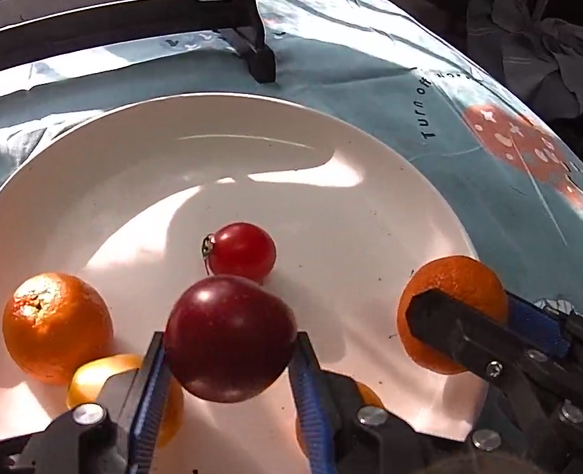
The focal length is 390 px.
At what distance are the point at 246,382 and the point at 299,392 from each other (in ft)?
0.049

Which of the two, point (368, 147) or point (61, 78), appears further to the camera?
point (61, 78)

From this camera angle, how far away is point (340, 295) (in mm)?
196

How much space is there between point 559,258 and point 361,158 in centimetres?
16.3

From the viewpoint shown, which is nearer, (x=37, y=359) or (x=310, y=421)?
(x=310, y=421)

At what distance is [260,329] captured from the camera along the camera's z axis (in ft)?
0.332

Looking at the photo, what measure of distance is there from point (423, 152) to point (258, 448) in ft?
0.768

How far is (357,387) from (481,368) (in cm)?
4.3

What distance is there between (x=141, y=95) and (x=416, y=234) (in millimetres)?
235

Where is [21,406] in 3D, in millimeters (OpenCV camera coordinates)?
(-104, 69, 117)

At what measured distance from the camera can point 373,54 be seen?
1.251 ft

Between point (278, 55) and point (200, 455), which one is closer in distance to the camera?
point (200, 455)

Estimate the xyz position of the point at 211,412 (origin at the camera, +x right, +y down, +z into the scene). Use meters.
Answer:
(-0.031, 0.072, 0.147)

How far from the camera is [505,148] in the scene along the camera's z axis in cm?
30.6

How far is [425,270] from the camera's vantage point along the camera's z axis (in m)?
0.141

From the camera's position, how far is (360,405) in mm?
87

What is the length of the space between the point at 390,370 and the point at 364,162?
13.0 cm

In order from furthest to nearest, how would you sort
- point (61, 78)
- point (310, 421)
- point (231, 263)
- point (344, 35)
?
point (344, 35)
point (61, 78)
point (231, 263)
point (310, 421)

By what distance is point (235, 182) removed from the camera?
0.234m

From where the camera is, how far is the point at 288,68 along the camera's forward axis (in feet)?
1.131

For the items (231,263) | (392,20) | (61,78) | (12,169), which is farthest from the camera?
(392,20)

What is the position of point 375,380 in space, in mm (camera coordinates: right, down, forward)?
(40, 65, 169)

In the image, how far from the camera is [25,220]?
0.168 m
